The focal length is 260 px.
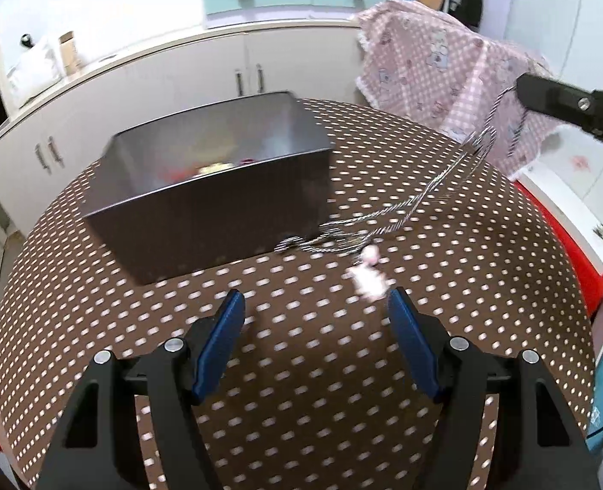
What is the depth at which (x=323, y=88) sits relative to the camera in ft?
2.680

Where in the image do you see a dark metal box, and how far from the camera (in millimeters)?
[212,200], 123 millimeters

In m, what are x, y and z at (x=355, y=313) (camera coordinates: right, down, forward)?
(0.030, 0.039, 0.145)

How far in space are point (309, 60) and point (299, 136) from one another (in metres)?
0.747

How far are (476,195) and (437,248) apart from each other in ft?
0.288

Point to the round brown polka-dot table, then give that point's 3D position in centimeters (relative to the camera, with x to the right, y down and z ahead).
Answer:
(315,388), at (0.6, 7.2, 12.0)

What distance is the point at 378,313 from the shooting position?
0.144 metres

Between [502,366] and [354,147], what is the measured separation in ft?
0.748

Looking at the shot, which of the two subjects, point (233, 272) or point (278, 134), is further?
point (278, 134)

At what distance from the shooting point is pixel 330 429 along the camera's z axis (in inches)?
4.18

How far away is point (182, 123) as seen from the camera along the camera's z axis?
168 mm

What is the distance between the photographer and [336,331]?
13.9cm

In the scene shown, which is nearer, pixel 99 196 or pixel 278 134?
pixel 99 196

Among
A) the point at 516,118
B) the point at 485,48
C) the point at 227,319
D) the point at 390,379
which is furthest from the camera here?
the point at 516,118

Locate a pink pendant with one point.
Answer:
(369, 279)

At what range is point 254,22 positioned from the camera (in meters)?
0.617

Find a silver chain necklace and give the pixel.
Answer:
(405, 204)

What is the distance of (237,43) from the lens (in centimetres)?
59.8

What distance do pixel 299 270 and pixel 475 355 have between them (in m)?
0.114

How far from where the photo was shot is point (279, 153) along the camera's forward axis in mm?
214

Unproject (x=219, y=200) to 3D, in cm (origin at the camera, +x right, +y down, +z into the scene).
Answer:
(-4.0, -2.1, 12.5)
